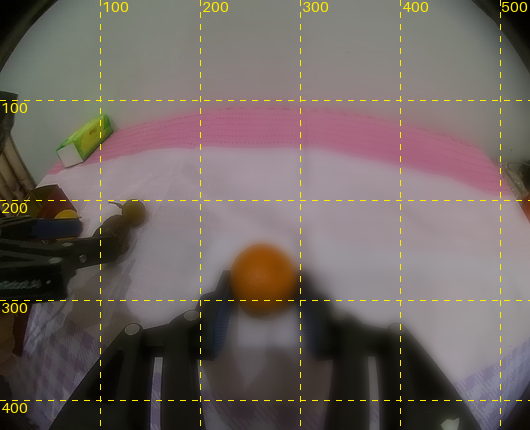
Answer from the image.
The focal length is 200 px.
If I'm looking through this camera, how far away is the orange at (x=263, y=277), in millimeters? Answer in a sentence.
Seen from the camera, the orange at (x=263, y=277) lies at a depth of 98 mm.

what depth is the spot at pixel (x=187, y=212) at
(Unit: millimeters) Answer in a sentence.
The distance between the lens and the spot at pixel (x=187, y=212) is 172 mm.

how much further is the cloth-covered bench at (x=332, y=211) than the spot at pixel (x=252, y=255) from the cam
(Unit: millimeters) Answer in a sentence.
The distance from the camera to the cloth-covered bench at (x=332, y=211) minus the distance to the spot at pixel (x=252, y=255) comes out to 56 mm.

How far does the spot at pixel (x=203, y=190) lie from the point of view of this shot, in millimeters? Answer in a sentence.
The depth of the spot at pixel (x=203, y=190) is 189 mm.

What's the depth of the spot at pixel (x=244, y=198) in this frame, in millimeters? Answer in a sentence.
The spot at pixel (x=244, y=198) has a depth from the camera of 178 mm.

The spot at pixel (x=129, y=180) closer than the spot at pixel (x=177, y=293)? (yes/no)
No.

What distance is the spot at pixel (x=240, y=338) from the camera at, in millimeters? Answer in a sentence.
From the lens, the spot at pixel (x=240, y=338) is about 103 mm away.

